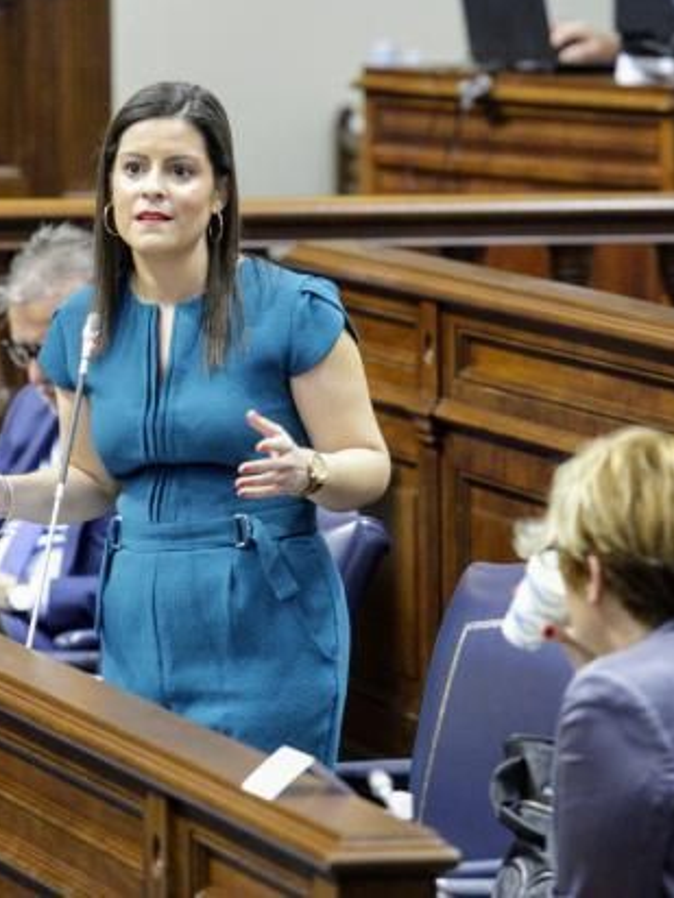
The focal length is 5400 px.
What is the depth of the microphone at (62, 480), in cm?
635.9
